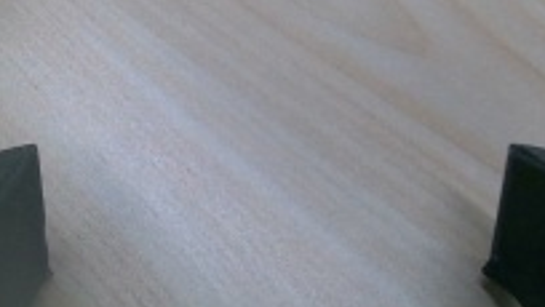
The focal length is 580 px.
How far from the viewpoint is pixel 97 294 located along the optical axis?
0.10 m

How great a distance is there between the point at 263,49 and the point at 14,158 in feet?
0.20

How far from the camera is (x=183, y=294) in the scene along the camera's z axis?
0.10 m

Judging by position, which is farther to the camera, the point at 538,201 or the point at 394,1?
the point at 394,1

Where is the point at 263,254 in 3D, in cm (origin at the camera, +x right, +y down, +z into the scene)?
(-0.2, 1.8, 10.4)

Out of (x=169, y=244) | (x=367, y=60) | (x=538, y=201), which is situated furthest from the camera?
(x=367, y=60)

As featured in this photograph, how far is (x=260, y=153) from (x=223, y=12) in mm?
37

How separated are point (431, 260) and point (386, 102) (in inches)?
1.31

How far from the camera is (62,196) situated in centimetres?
10.6

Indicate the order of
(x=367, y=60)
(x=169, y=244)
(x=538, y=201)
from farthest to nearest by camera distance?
(x=367, y=60) > (x=169, y=244) > (x=538, y=201)

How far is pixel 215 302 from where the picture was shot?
3.92 inches

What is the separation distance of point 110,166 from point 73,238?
0.61 inches

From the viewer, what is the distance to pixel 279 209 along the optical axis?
0.11 metres

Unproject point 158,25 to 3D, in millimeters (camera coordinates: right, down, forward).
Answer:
(-25, -28, 127)

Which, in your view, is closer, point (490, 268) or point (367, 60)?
point (490, 268)

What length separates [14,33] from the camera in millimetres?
123

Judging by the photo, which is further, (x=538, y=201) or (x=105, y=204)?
(x=105, y=204)

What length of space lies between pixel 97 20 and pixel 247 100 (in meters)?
0.04

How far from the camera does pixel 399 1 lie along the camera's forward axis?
0.14 m

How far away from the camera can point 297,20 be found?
13.0 cm

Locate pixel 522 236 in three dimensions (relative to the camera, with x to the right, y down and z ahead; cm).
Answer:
(3.6, 1.2, 8.7)

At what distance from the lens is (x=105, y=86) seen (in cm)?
11.8
